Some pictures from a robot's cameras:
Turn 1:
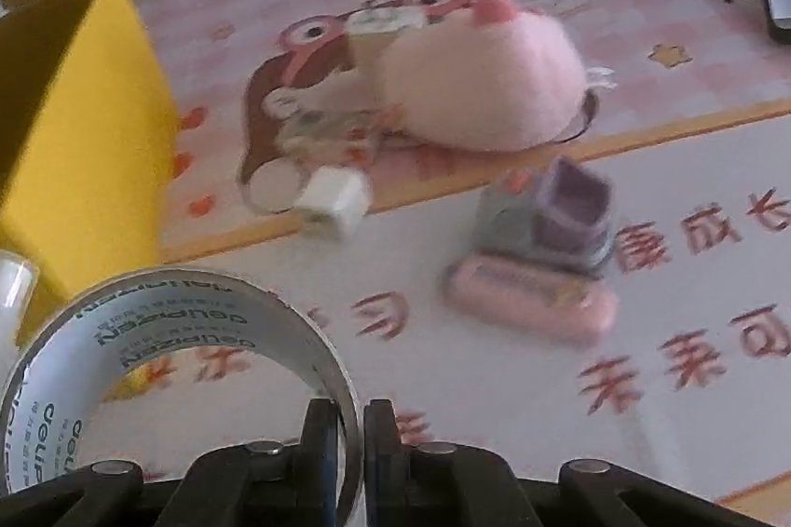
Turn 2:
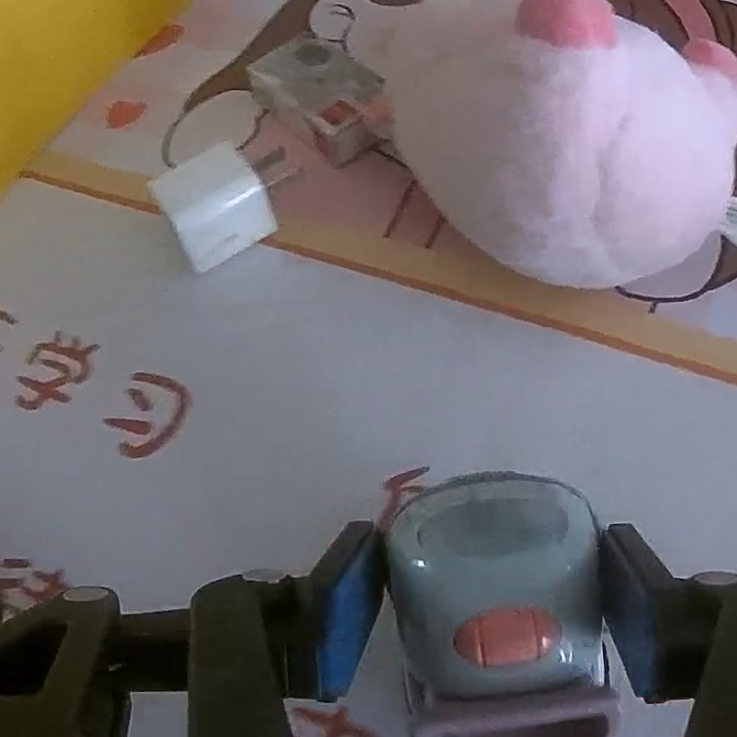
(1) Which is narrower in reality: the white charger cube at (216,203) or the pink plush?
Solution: white charger cube
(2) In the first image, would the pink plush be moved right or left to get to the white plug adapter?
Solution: left
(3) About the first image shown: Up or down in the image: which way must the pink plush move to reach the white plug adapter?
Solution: down
